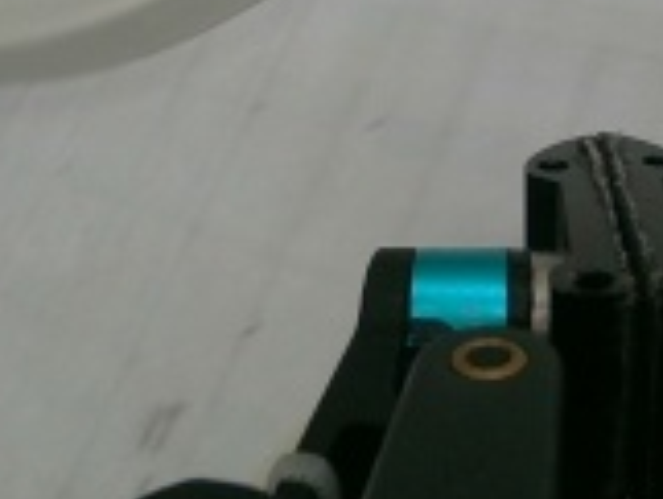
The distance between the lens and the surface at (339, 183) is 0.15 m.
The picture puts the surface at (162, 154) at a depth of 0.17 m.
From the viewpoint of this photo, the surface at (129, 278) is 0.17 m away.
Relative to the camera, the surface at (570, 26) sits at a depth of 0.14 m.
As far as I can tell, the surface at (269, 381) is 0.14 m from the camera.
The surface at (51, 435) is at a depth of 0.16 m.
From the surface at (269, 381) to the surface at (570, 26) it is 0.07 m.
